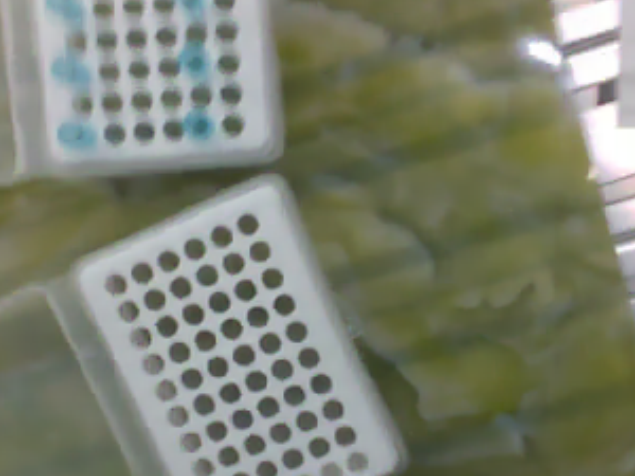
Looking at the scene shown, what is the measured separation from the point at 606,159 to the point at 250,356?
0.549ft

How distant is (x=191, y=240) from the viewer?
1.102ft

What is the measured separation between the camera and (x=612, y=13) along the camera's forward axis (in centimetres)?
38.8

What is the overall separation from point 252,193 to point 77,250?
0.100 meters

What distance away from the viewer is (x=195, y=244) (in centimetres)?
33.8

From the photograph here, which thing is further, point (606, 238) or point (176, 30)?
point (606, 238)

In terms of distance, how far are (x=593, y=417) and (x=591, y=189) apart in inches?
3.73

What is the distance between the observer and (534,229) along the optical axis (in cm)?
39.3

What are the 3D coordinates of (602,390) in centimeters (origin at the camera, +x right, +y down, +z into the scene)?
(11.8, 6.3, 39.9)

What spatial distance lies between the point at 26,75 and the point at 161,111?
0.175 ft

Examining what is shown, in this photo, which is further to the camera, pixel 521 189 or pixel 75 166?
pixel 521 189

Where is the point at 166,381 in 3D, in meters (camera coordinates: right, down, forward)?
(-0.055, 0.052, 0.345)

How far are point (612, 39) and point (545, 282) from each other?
101 mm

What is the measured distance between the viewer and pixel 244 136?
33.3 centimetres

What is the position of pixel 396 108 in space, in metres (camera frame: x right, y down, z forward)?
(0.032, -0.052, 0.389)

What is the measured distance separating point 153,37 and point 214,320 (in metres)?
0.101

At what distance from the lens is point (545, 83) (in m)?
0.389

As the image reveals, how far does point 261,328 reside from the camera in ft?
1.103

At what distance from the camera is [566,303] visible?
39.6 cm

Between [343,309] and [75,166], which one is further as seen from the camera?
[343,309]

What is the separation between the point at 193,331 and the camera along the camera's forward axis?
33.6 centimetres
